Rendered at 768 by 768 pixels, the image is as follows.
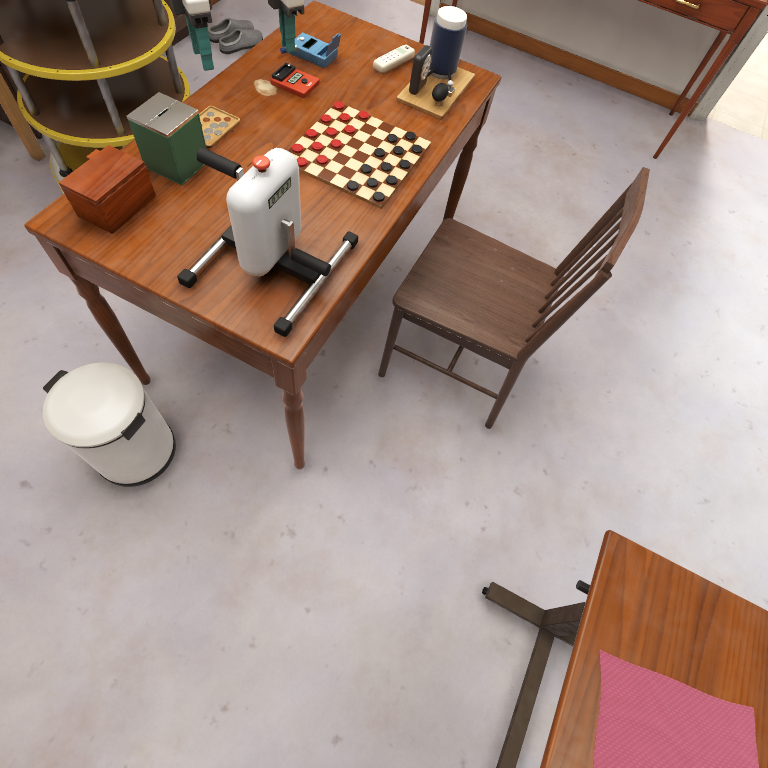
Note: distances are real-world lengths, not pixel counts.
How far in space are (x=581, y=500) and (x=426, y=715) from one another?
847 millimetres

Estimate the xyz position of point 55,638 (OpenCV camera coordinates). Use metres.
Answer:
(-0.907, 0.703, 1.391)

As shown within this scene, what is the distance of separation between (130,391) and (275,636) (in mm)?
805

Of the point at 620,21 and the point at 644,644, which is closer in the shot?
the point at 644,644

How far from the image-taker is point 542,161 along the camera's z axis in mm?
2620

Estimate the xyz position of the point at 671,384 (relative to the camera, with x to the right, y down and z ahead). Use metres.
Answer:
(1.162, 0.002, 2.035)

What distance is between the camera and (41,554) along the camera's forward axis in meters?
1.486

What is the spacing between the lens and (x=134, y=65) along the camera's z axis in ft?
5.141

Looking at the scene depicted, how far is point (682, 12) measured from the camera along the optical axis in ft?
7.268

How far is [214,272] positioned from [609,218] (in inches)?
41.69

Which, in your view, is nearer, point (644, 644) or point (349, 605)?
point (644, 644)

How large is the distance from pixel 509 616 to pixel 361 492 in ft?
1.955

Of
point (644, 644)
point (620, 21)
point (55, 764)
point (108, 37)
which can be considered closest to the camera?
point (644, 644)

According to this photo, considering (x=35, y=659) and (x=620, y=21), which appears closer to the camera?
(x=35, y=659)

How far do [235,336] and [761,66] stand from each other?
13.659 feet

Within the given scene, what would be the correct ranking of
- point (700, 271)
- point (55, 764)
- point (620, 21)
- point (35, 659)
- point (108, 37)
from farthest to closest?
point (620, 21), point (700, 271), point (108, 37), point (35, 659), point (55, 764)

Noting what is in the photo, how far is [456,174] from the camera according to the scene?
6.258 feet

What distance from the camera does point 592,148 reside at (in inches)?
107.11

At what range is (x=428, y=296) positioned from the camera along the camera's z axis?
152.8cm

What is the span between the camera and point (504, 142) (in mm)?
2659

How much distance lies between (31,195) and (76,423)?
1.411 metres

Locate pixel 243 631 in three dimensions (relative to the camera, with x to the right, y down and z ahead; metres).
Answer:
(-0.405, 0.713, 1.450)

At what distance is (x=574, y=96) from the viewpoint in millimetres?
2938
